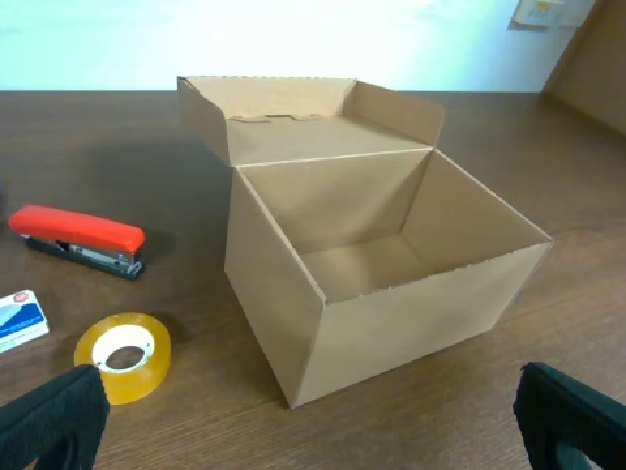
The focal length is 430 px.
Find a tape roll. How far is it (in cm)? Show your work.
Location: (125, 330)
Edge pixels: (98, 321), (156, 385)
Apparent size = sqrt((156 - 98)^2 + (385 - 321)^2) = 86 px
Physical size: about 5.6 cm
Distance from the camera = focal length * physical size / apparent size = 430 * 5.6 / 86 = 28.0 cm
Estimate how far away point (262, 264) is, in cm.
27.2
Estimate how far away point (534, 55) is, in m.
0.902
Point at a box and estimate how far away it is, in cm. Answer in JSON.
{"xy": [384, 256], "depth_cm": 40.8}
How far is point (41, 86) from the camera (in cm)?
52.4
